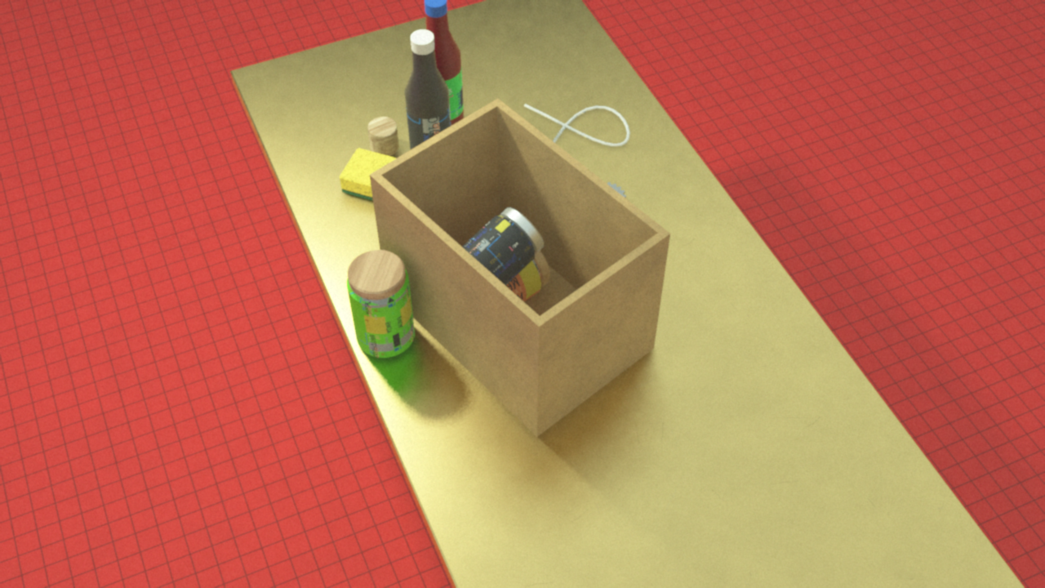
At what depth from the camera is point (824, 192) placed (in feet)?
8.591

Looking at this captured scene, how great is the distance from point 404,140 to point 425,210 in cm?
27.8

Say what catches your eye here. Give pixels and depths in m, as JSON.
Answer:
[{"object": "cylinder", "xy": [384, 135], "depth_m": 1.719}]

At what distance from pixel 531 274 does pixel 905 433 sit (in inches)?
19.56

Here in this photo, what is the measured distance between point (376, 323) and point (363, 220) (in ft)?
0.835

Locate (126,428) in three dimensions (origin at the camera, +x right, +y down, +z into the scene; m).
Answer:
(-0.737, 0.250, 2.242)

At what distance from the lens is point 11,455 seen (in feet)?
7.236

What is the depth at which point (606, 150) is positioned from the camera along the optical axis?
175.9 centimetres

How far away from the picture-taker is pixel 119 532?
2.108 meters

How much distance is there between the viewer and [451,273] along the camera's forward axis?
1388 millimetres

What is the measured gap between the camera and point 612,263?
1.482 m

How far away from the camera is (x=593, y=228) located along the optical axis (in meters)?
1.472

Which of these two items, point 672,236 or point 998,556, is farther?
point 672,236

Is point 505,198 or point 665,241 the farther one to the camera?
point 505,198

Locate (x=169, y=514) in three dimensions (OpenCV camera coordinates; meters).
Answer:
(-0.624, 0.389, 2.130)

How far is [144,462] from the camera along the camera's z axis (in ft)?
7.204

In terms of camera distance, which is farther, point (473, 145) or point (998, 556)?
point (473, 145)

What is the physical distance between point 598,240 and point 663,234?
13.4 centimetres
